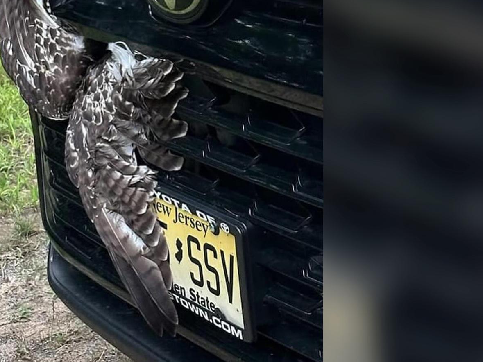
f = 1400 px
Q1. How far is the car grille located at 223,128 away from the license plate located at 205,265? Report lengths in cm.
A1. About 19 cm

